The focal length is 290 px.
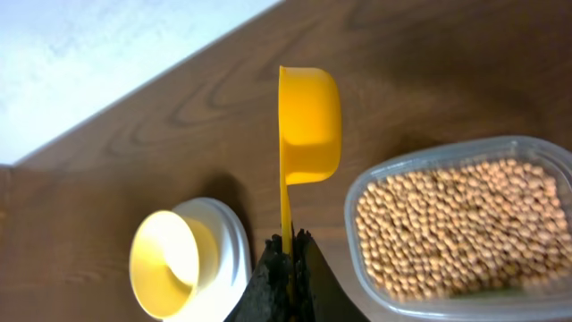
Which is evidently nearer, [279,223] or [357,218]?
[357,218]

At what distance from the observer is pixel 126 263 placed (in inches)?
19.73

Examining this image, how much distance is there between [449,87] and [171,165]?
0.415 metres

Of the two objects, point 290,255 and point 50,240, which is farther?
point 50,240

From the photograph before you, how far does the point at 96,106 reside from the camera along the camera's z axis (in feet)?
2.037

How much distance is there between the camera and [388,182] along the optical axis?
0.241 m

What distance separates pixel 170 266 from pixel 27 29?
0.394 metres

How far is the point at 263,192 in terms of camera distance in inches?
15.03

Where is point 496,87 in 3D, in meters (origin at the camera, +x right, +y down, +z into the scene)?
(0.201, -0.068, 0.270)

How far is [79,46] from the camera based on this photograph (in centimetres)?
45.1

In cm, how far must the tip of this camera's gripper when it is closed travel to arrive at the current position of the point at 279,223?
27.0

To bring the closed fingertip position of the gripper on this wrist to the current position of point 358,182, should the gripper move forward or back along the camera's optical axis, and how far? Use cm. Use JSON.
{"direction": "forward", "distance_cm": 15.0}

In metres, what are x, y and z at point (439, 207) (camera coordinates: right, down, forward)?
(0.123, 0.038, 0.228)

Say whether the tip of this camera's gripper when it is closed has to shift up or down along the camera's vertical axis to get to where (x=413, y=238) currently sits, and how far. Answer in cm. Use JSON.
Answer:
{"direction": "down", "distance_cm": 2.8}

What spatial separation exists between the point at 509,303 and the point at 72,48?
2.010 feet

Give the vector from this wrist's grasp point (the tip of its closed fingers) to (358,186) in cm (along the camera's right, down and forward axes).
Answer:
(6.4, -1.2, 15.0)

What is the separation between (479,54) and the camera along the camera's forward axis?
282 mm

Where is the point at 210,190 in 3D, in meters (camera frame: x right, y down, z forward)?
(-0.108, 0.046, 0.431)

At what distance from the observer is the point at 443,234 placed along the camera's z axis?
0.223 m

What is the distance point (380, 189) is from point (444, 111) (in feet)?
0.389

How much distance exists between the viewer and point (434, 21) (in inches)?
12.22

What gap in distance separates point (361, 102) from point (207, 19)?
0.898ft

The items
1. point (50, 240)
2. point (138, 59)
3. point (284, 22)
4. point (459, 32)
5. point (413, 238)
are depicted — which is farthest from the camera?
point (50, 240)

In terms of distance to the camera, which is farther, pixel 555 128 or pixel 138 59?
pixel 138 59

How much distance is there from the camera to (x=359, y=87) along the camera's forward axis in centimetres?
34.0

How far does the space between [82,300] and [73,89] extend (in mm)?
403

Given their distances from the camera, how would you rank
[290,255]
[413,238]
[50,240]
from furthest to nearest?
1. [50,240]
2. [413,238]
3. [290,255]
